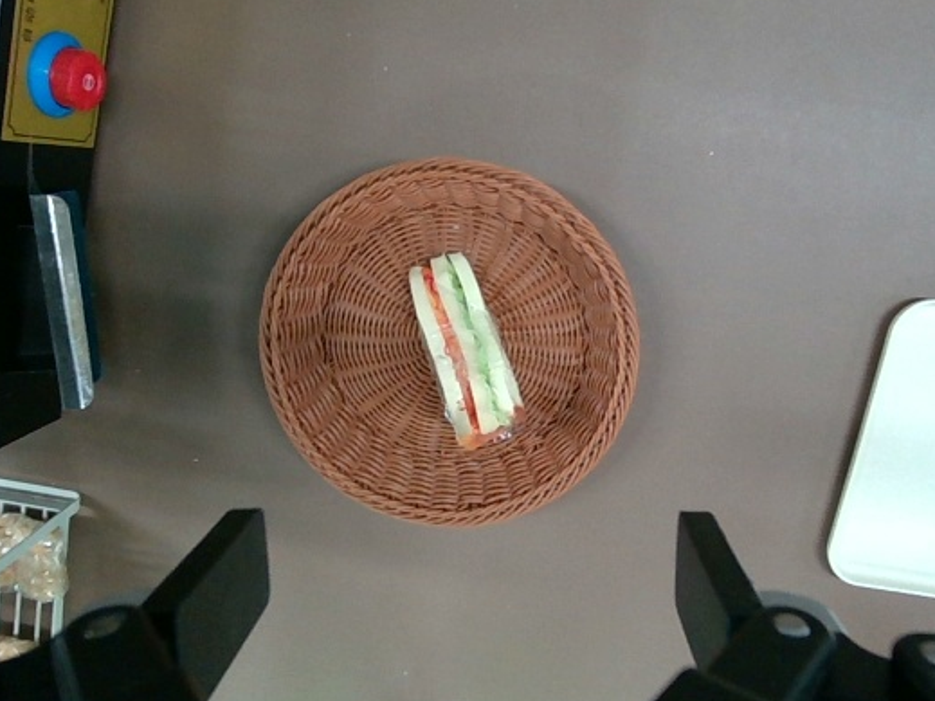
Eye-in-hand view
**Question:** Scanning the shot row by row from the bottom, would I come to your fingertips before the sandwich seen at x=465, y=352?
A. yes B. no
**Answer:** A.

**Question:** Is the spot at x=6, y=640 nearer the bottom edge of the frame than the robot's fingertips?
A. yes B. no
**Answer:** A.

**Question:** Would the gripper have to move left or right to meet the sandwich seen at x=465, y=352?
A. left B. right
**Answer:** A.

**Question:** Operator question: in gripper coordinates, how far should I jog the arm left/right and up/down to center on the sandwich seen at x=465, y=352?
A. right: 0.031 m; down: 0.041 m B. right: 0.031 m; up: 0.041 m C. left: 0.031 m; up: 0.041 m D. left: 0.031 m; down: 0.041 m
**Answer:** D.

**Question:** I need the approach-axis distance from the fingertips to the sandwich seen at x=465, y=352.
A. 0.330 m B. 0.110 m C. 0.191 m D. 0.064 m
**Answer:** A.

